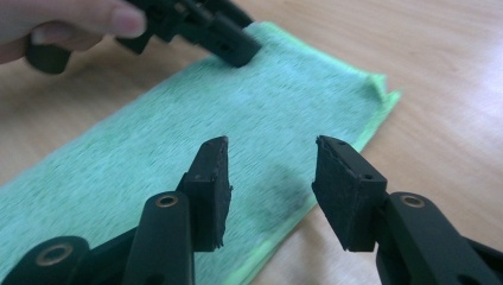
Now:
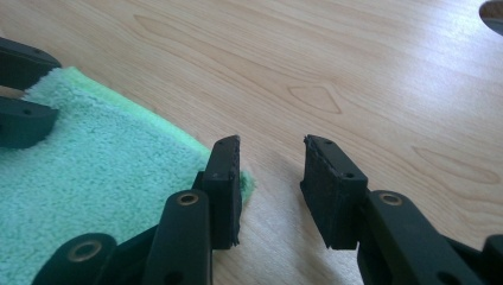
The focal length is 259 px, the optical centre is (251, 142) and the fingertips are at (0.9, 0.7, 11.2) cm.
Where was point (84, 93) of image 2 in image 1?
[275, 35]
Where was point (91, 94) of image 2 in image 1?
[279, 37]
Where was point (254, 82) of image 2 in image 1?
[385, 48]
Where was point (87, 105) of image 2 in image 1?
[276, 43]
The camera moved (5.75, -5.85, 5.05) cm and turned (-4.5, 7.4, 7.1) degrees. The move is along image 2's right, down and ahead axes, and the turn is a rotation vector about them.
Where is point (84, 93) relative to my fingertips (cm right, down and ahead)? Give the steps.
In image 1: (275, 35)
Lens distortion: small
Without the rotation = (275, 35) rotated by (4.5, -7.4, -7.1) degrees = (227, 10)
Shift in x = 227 - 84 = 143 px
Pixels from centre = 227 - 251 = -24 px
Depth = (focal length * move right - pixels from centre * move ahead) / shift = (259 * 5.75 - (-24) * 5.05) / 143 = (1489.25 - (-121.2)) / 143 = 1610.45 / 143 = 11.3 cm
Right of the camera = (x - centre x) * depth / focal length = (84 - 251) * 11.3 / 259 = -7.3 cm
Down from the camera = (y - centre y) * depth / focal length = (93 - 142) * 11.3 / 259 = -2.1 cm
Offset = (right, down, depth) - fingertips = (-7.3, -2.1, 11.3) - (0.9, 0.7, 11.2) = (-8.2, -2.8, 0.1) cm
Would the fingertips close on that exact spot? no
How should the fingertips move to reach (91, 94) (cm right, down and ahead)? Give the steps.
In image 1: (279, 37)
Lens distortion: small
Without the rotation = (279, 37) rotated by (4.5, -7.4, -7.1) degrees = (231, 12)
Shift in x = 231 - 91 = 140 px
Pixels from centre = 231 - 251 = -20 px
Depth = (focal length * move right - pixels from centre * move ahead) / shift = (259 * 5.75 - (-20) * 5.05) / 140 = (1489.25 - (-101)) / 140 = 1590.25 / 140 = 11.4 cm
Right of the camera = (x - centre x) * depth / focal length = (91 - 251) * 11.4 / 259 = -7.0 cm
Down from the camera = (y - centre y) * depth / focal length = (94 - 142) * 11.4 / 259 = -2.1 cm
Offset = (right, down, depth) - fingertips = (-7.0, -2.1, 11.4) - (0.9, 0.7, 11.2) = (-7.9, -2.8, 0.2) cm
Would the fingertips close on that exact spot? no
